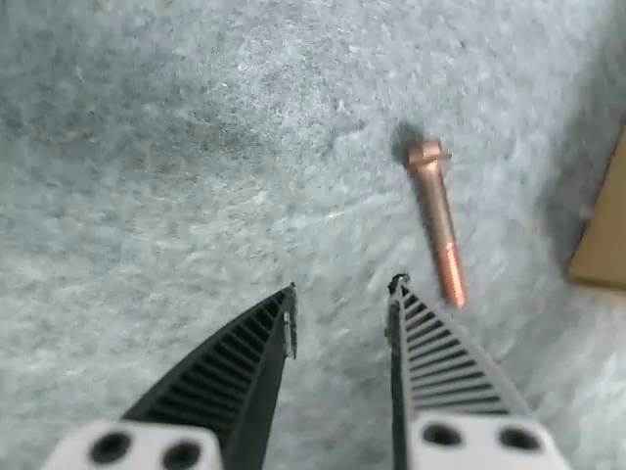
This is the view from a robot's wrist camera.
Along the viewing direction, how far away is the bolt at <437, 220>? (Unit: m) Roughly 0.195 meters from the viewpoint.
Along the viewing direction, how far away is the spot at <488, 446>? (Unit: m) Roughly 0.070 meters from the viewpoint.
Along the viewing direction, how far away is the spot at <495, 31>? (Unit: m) Roughly 0.211 meters from the viewpoint.
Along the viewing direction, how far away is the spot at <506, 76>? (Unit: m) Roughly 0.211 meters from the viewpoint.
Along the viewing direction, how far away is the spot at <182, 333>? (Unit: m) Roughly 0.180 meters from the viewpoint.
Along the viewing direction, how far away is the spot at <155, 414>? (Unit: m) Roughly 0.084 meters from the viewpoint.
